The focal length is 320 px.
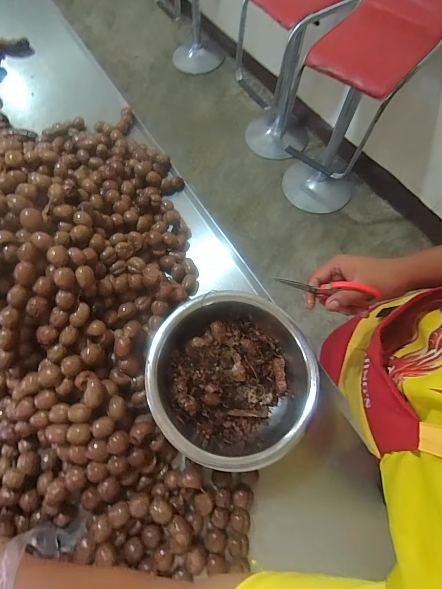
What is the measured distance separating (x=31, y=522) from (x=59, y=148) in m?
0.781

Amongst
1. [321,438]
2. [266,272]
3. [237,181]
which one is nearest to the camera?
[321,438]

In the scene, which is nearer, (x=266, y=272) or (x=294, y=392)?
(x=294, y=392)

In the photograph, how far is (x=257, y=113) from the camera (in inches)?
82.52

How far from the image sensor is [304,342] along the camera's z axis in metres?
0.598

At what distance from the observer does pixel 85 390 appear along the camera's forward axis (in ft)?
1.779

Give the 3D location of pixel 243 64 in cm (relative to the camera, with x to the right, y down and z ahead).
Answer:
(14.1, -151.4, 204.5)

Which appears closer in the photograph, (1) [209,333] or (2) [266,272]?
(1) [209,333]

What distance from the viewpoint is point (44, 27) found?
1.036 meters

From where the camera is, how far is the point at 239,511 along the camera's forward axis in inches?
22.16

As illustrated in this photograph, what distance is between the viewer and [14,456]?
561 millimetres

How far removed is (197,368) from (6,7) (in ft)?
5.101

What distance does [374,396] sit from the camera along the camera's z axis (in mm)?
464

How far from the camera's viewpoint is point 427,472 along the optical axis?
28.1 cm

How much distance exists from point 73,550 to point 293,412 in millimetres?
430

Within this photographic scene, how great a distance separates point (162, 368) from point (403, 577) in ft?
1.523

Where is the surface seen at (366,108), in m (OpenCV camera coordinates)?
(0.629, -0.816, 1.420)

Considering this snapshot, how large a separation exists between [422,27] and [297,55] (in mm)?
515

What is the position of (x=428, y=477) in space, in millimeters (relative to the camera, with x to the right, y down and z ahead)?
(157, 138, 275)

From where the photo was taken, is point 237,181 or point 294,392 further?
point 237,181

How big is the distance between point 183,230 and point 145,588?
61.9 centimetres

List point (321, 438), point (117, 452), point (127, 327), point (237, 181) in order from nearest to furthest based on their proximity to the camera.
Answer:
point (117, 452) → point (127, 327) → point (321, 438) → point (237, 181)

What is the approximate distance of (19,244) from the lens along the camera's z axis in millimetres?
518
